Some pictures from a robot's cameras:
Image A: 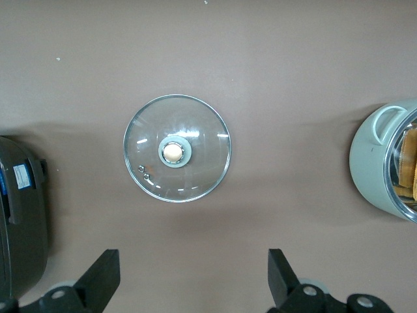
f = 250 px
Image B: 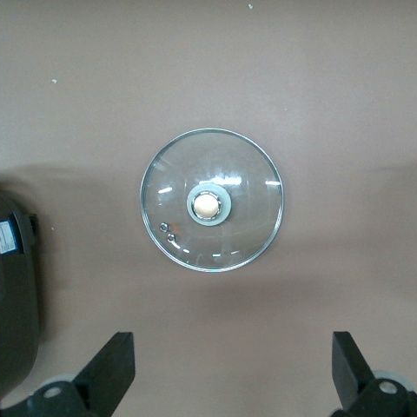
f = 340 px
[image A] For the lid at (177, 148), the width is twenty-four centimetres.
